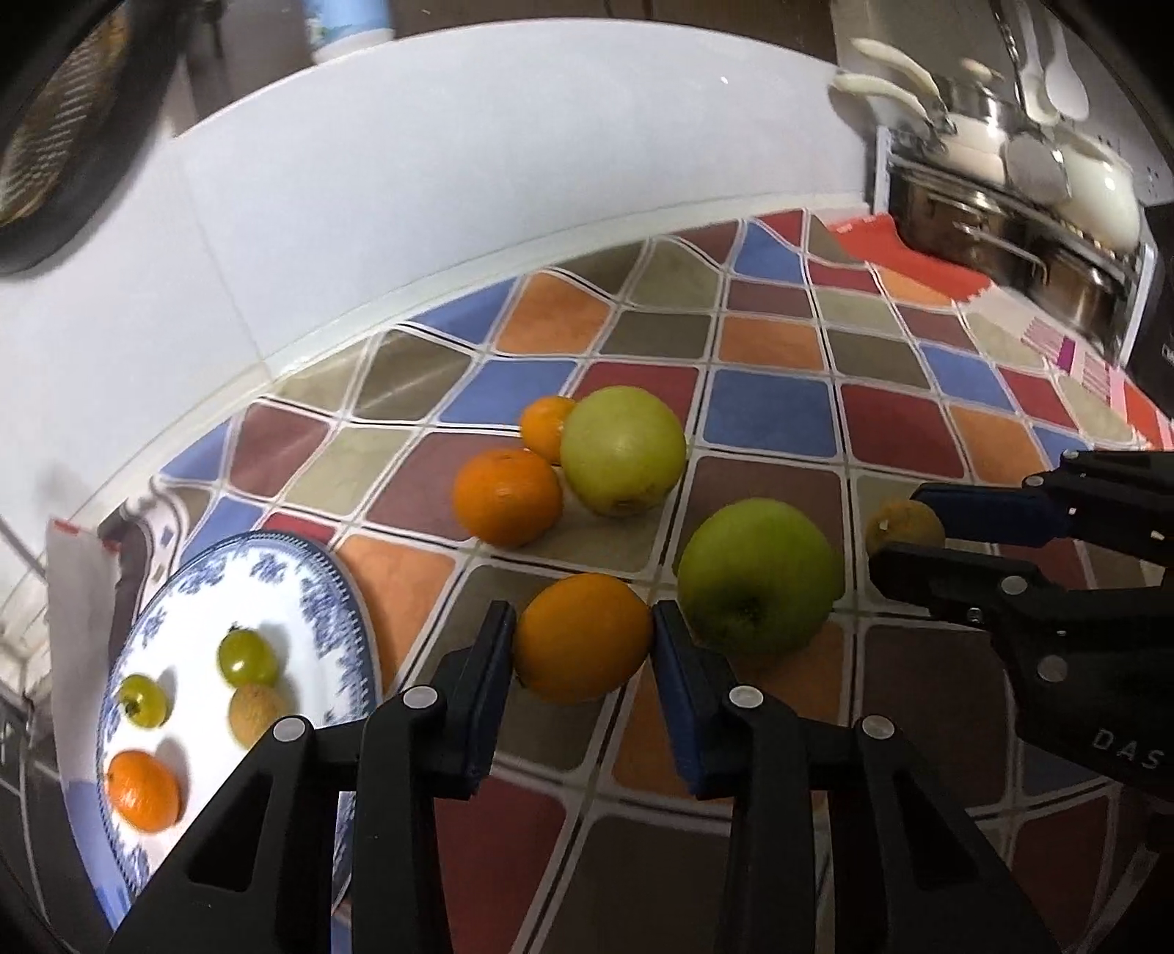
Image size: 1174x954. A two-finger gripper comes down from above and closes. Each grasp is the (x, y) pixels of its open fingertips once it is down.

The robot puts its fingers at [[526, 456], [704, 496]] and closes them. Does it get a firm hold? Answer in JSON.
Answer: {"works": false, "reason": "blocked"}

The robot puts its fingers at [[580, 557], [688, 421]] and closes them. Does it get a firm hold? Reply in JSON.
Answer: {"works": true}

